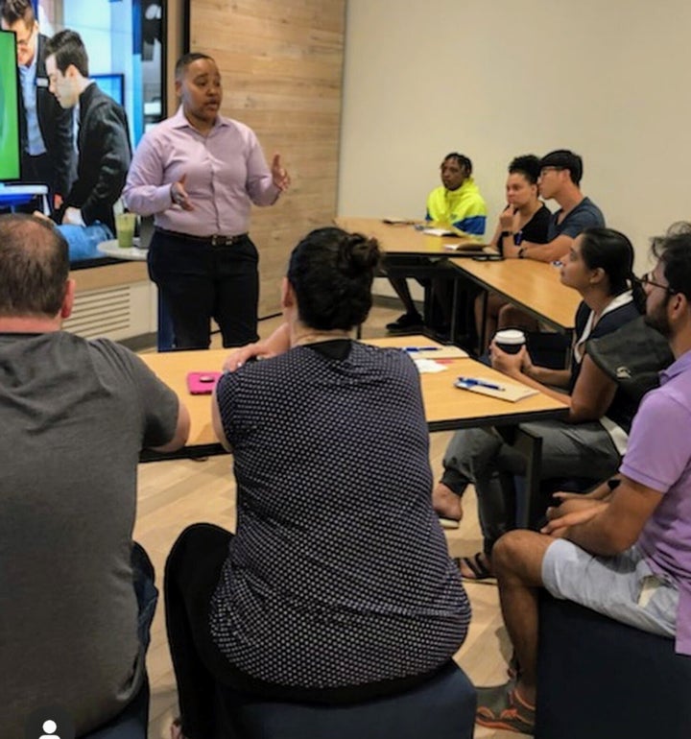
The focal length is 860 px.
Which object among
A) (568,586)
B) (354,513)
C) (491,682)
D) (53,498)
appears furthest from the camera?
(491,682)

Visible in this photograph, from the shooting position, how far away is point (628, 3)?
5.32 meters

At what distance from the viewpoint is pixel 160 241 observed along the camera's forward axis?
11.1ft

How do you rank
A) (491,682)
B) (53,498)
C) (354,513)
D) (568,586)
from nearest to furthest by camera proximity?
1. (53,498)
2. (354,513)
3. (568,586)
4. (491,682)

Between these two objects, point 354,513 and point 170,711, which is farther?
point 170,711

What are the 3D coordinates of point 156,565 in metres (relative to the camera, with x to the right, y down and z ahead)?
(-0.60, 0.62, 2.74)

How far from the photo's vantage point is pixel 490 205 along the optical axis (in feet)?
20.3

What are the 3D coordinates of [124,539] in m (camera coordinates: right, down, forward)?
(-0.33, 0.25, 1.29)

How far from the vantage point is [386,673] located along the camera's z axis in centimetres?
139

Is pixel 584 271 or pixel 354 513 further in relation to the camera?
pixel 584 271

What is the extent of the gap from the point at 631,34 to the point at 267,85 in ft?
7.53

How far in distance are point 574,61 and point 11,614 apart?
5379 millimetres

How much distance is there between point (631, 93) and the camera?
5406mm

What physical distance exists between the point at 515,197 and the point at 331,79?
2234mm

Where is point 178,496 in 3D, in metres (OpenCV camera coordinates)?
(-0.63, 0.48, 3.26)

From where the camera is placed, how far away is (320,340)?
157 cm

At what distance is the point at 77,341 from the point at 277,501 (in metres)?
0.41

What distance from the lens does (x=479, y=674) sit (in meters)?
2.28

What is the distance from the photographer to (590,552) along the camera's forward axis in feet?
5.84

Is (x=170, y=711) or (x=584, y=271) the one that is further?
(x=584, y=271)

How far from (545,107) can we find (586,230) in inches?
138

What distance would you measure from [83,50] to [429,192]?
2.84 m

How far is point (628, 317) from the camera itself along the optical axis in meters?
2.40
